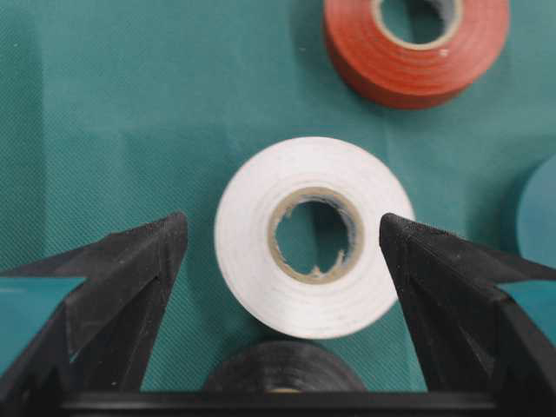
**Question:** I want to know how far the black tape roll near 283,369 is from the camera.
**Answer:** Roughly 20.2 cm

**Question:** Calculate the distance from the red roll near 417,43 to the white tape roll near 261,260.
**Answer:** Roughly 11.7 cm

**Question:** Of the two, the white tape roll near 261,260 and the red roll near 417,43, which is closest to the camera?
**Answer:** The white tape roll

